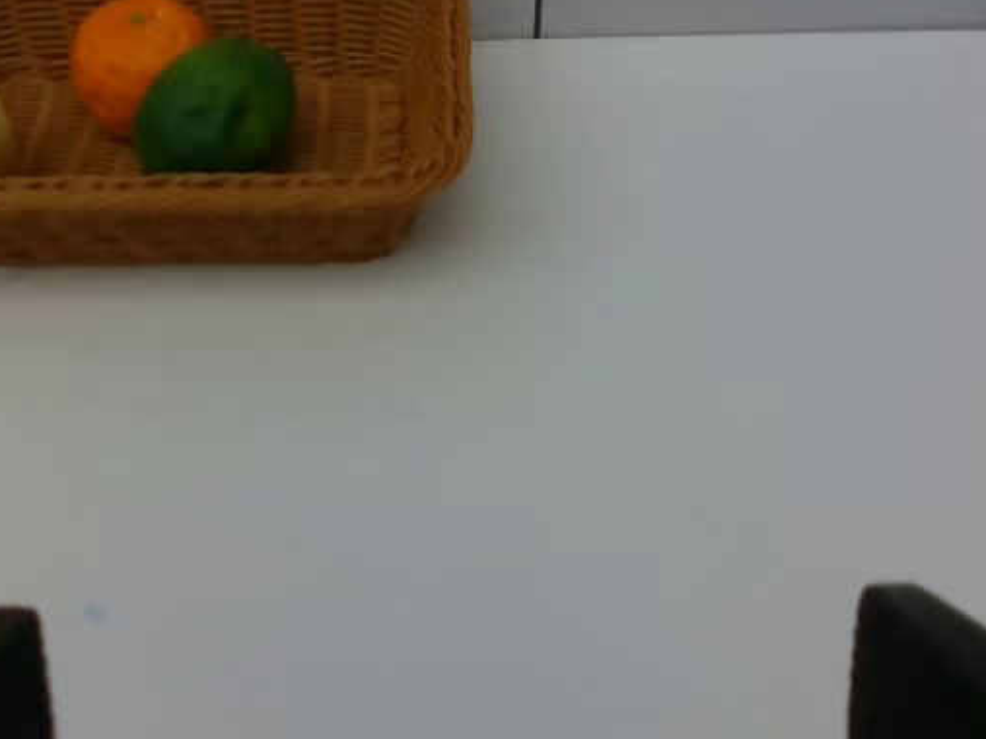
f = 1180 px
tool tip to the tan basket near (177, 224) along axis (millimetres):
404
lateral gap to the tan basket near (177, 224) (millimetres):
left: 94
